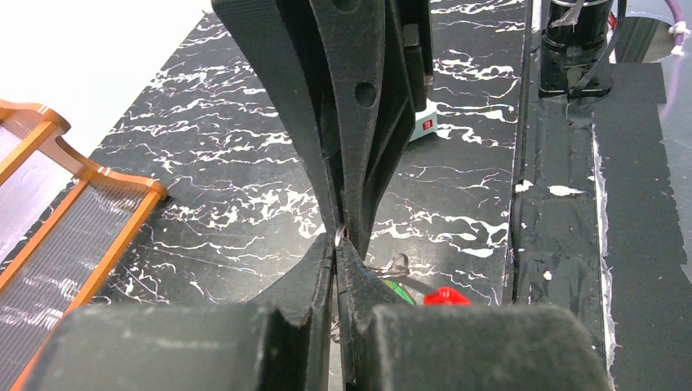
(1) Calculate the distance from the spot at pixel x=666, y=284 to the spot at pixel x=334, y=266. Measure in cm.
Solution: About 29.9 cm.
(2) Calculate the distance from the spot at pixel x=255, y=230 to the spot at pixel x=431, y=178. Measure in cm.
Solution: About 21.3 cm.
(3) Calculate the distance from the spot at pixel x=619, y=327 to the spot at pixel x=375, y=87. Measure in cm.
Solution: About 27.8 cm.
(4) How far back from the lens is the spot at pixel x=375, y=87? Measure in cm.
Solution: About 11.9 cm.
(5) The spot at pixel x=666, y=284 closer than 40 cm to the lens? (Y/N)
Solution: Y.
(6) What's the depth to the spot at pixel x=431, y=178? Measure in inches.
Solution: About 15.2 in.
